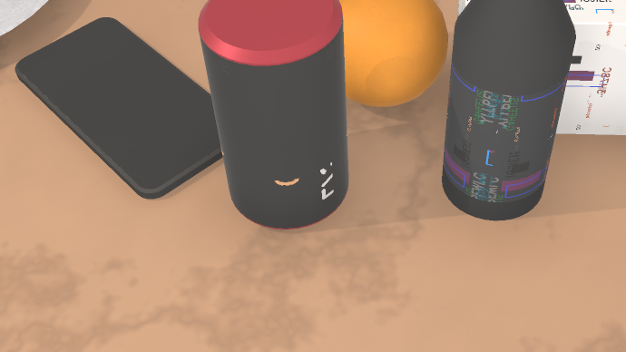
Query: Find the depth of the point at <425, 21>. A rough figure will do.
Result: I'd estimate 48 cm.
Query: Find the depth of the phone located at <126, 105>. A rough figure will do.
Result: I'd estimate 52 cm.
Query: Find the depth of the can located at <278, 96>. A rough figure will do.
Result: I'd estimate 39 cm.
Query: Find the depth of the bottle located at <507, 84>. A rough figure will do.
Result: I'd estimate 39 cm.
Query: Find the depth of the point at <529, 176>. A rough figure will do.
Result: I'd estimate 44 cm.
Query: Find the depth of the point at <80, 106>. A rough figure will do.
Result: I'd estimate 52 cm.
Query: Tell me the distance between the bottle located at <507, 84> and the phone located at <126, 105>. A rough figure will do.
Result: I get 24 cm.
Query: Which of the point at <229, 229> or the point at <308, 44> is the shorter distance from the camera?
Result: Should be the point at <308, 44>.
